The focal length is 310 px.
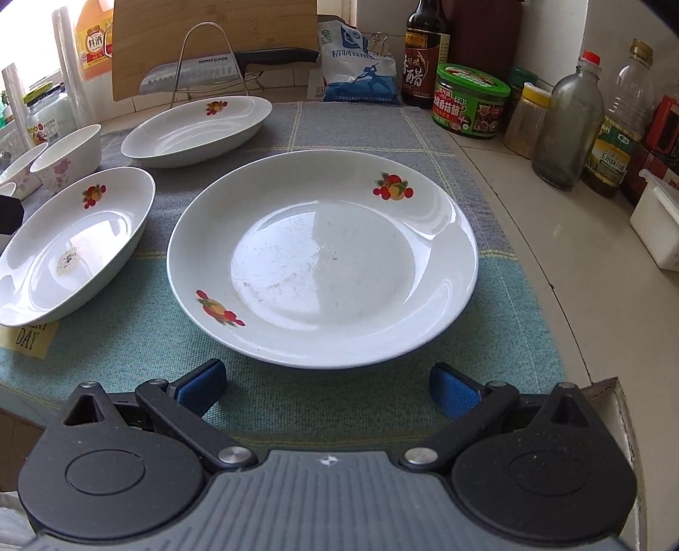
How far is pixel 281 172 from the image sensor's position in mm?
229

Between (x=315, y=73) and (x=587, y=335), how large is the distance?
49.4 centimetres

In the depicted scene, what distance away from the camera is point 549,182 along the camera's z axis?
0.949ft

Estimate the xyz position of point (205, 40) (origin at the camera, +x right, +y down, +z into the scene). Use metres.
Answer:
(-0.189, -0.384, 0.353)

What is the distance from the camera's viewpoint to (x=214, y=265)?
0.19 meters

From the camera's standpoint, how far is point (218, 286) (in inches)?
7.06

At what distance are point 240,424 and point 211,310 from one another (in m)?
0.06

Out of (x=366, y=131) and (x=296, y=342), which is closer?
(x=296, y=342)

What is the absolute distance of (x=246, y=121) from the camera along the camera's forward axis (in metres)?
0.34

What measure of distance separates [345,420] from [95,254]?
22.4 centimetres

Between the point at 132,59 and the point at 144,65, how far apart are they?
0.03 meters

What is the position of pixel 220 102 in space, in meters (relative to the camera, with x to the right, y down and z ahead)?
(-0.145, -0.251, 0.361)

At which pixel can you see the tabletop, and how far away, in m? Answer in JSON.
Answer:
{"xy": [565, 237], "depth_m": 0.233}

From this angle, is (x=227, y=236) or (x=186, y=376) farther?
(x=227, y=236)

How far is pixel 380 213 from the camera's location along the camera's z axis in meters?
0.23

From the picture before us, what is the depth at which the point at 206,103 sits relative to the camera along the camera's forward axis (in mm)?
359

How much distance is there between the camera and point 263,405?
146 millimetres

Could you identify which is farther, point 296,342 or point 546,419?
point 296,342
